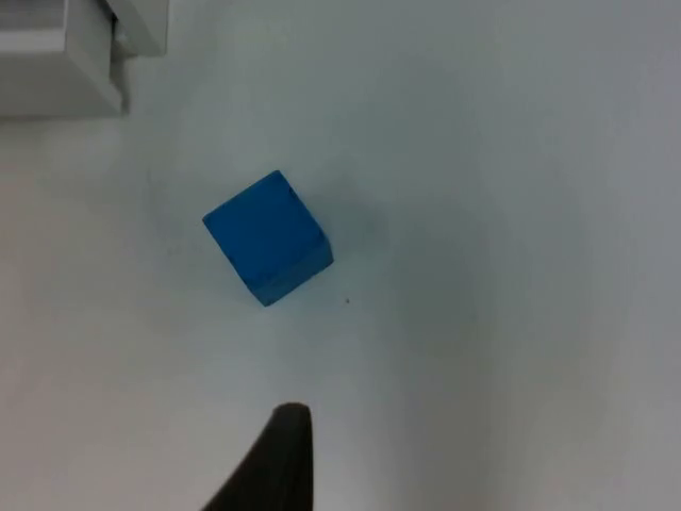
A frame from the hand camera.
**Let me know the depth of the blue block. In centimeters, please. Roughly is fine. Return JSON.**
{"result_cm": 34}

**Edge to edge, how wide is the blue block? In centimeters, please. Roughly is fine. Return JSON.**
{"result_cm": 5}

